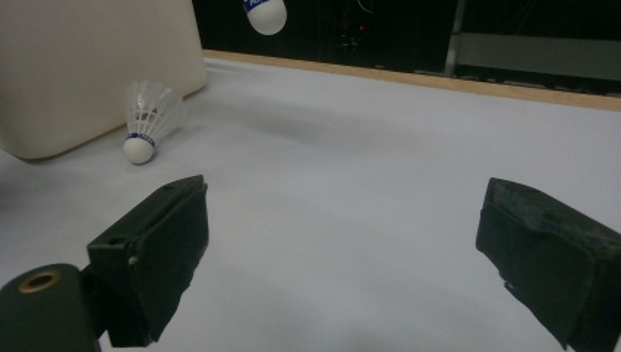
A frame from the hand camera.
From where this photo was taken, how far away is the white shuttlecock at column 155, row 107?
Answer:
The estimated depth of the white shuttlecock at column 155, row 107 from the camera is 0.314 m.
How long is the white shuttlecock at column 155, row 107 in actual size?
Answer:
The actual length of the white shuttlecock at column 155, row 107 is close to 0.073 m.
